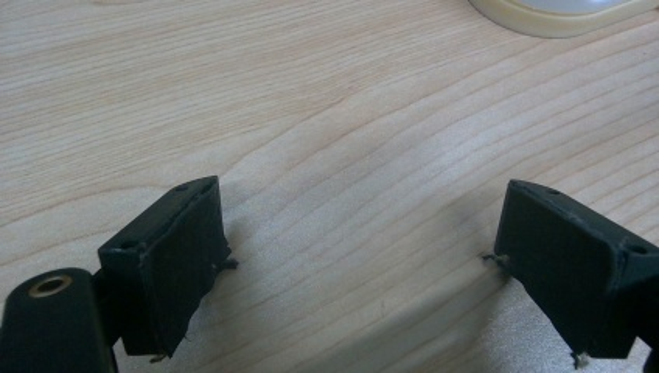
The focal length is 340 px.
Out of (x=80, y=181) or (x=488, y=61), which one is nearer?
(x=80, y=181)

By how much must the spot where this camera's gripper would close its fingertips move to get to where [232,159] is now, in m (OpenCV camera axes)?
(-0.043, -0.017, 0.002)

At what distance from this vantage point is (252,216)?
0.106 metres

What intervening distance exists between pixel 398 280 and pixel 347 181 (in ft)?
0.116

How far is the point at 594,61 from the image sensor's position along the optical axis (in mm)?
136

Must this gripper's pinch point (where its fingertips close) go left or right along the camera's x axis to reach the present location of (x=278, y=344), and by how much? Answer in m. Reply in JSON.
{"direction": "left", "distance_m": 0.023}

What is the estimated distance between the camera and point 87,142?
0.391 ft

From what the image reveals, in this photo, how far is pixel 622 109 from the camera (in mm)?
125

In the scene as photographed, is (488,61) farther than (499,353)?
Yes

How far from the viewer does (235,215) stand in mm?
107

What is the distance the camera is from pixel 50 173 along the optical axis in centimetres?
11.3

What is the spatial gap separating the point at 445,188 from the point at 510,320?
1.67 inches

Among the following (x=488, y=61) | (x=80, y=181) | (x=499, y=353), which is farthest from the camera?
(x=488, y=61)

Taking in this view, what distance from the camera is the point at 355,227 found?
0.343 ft

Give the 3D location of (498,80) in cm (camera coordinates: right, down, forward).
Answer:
(6.6, -4.2, 13.2)

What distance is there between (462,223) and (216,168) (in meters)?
0.082

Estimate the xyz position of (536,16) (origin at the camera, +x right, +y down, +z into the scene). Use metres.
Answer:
(0.085, -0.070, 0.137)

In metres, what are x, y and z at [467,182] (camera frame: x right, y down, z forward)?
(0.045, -0.001, 0.112)

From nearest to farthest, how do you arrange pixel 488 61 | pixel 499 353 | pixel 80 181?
pixel 499 353
pixel 80 181
pixel 488 61

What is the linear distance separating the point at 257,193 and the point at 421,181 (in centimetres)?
5.4

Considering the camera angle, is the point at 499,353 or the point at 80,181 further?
the point at 80,181

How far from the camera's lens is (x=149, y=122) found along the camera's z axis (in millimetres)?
123

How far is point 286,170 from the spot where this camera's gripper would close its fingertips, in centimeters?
2.7

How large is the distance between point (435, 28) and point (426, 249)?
0.099 metres

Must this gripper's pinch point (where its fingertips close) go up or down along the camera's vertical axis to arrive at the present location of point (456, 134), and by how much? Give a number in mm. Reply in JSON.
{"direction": "up", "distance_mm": 26}

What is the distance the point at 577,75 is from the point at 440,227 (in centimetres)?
9.0

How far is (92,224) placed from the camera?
0.105 metres
